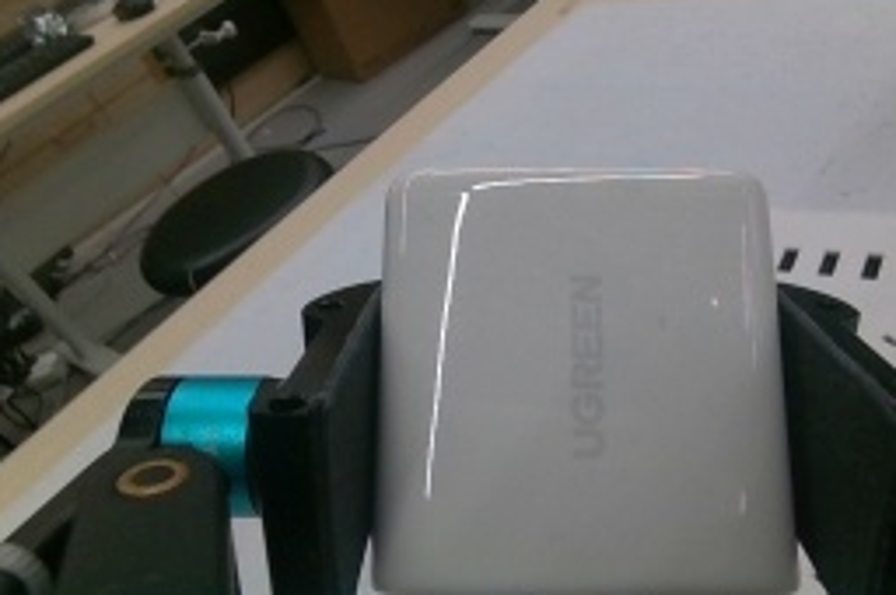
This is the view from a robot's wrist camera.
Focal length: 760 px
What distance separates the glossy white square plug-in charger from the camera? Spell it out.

three inches

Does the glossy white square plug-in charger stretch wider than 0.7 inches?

yes

